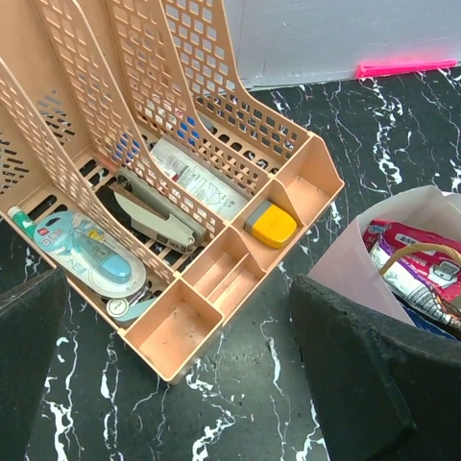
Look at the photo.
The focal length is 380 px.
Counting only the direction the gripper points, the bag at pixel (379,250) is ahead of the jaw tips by 10.9 cm.
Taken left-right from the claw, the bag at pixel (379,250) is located 16.6 cm right.
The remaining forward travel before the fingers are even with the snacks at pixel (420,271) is 9.8 cm.
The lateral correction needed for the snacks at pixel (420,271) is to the right.
